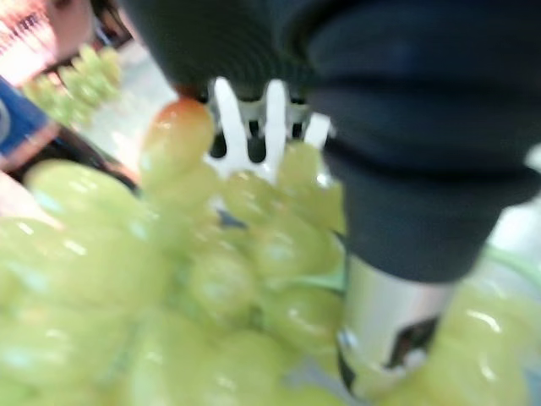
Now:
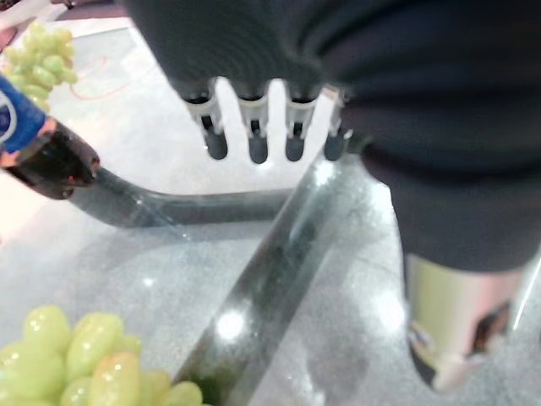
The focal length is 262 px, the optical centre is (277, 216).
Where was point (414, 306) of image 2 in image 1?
on the gripper
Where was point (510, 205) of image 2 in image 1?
on the gripper
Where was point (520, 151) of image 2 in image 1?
on the gripper
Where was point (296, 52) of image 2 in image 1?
on the gripper
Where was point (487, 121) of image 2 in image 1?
on the gripper
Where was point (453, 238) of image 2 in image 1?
on the gripper
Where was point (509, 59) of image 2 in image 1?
on the gripper
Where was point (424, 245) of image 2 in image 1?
on the gripper
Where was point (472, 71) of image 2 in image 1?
on the gripper
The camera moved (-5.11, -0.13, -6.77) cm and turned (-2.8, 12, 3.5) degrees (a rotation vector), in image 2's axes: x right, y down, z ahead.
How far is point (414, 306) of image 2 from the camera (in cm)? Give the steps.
In image 1: it moves with the camera, so can't triangulate
Estimated depth ≈ 7.5 cm
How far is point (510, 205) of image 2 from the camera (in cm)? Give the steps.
In image 1: it moves with the camera, so can't triangulate
Estimated depth ≈ 4.7 cm
